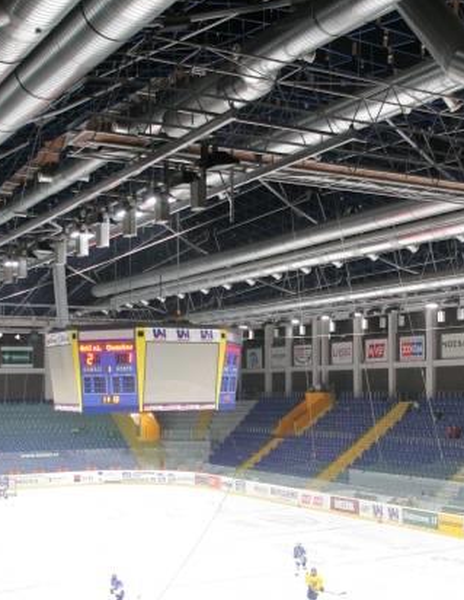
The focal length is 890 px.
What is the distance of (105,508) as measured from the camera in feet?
131

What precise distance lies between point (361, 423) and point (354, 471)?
846cm

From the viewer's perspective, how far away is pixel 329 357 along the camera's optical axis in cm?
5346

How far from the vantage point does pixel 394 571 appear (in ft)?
85.2

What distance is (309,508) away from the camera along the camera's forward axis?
38876 millimetres

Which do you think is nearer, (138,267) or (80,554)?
(80,554)

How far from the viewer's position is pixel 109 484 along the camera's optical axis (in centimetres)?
4813

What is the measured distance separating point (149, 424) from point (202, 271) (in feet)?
79.5

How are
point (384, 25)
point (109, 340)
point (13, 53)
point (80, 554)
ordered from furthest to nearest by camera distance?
point (80, 554), point (109, 340), point (384, 25), point (13, 53)

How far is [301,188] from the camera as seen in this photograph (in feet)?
84.7

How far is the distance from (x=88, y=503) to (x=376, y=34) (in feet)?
105

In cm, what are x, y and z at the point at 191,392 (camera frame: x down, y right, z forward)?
(231, -101, 2215)

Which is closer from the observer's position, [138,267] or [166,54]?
[166,54]

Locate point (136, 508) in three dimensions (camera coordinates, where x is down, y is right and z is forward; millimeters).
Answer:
(9402, -4315, 39774)

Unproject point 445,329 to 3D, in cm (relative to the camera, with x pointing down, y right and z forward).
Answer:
(154, 1102, 4551)

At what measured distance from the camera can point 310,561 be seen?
1095 inches

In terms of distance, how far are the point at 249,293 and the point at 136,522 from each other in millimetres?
15582

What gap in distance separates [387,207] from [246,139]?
701cm

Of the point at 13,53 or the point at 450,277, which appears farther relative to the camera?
the point at 450,277

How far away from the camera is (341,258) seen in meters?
28.0

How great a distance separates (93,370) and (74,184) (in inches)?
190

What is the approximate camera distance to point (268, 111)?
18.2 meters

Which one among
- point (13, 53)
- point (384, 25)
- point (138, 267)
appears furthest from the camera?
point (138, 267)
